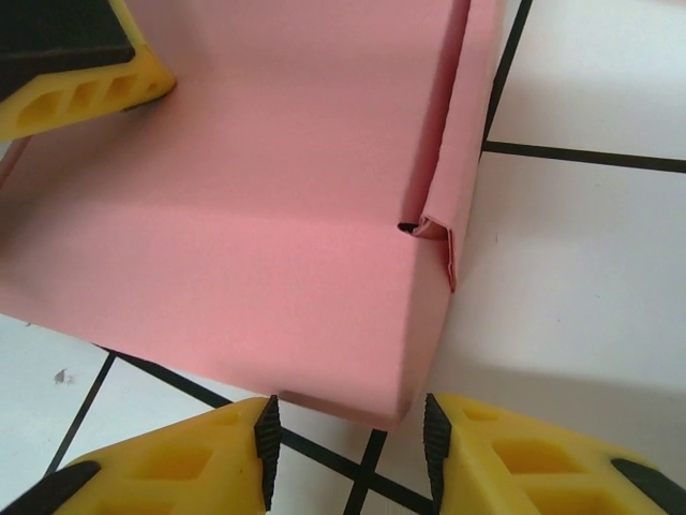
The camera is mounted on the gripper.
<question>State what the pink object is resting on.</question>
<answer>A white tiled surface</answer>
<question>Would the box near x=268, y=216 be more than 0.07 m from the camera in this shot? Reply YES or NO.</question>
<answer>YES.</answer>
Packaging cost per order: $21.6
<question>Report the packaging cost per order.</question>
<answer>The packaging cost per order is $21.6.</answer>
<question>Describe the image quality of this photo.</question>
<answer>The photo is slightly soft and grainy, with soft shadows and bright pale areas.</answer>
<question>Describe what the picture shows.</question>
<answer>A pink folded cardboard box lies on white tiles with dark grout lines, with yellow and black gripper fingers at the bottom edge and another yellow and black part at the upper left.</answer>
